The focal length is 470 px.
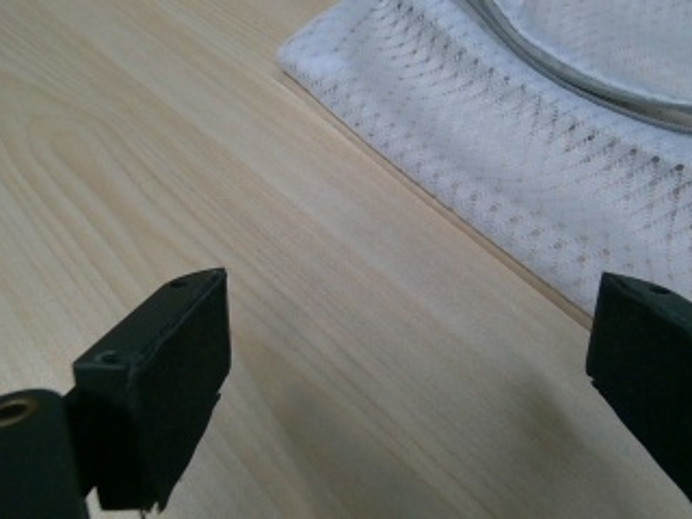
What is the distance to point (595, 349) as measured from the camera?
92 millimetres

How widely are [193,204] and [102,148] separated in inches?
1.71

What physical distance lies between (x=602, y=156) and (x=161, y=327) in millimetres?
136

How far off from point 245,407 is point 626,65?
0.559 ft

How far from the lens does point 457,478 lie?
4.10 inches

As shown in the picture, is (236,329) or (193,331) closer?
(193,331)

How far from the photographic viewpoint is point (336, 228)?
0.139 meters

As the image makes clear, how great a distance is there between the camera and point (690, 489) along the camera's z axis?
0.067 metres

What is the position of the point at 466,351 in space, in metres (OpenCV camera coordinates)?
(0.031, 0.023, 0.118)

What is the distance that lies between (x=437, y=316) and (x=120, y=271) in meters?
0.091

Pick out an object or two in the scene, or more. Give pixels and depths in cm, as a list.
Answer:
- bag [606, 139]: 14.4 cm

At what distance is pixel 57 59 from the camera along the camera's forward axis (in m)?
0.188

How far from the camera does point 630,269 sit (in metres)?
0.124

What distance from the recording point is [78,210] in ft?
0.490

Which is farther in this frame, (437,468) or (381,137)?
(381,137)

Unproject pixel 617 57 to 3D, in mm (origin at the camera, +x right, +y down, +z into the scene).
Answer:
(99, -73, 166)

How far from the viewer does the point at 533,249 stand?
0.129 meters

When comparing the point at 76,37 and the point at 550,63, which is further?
the point at 76,37
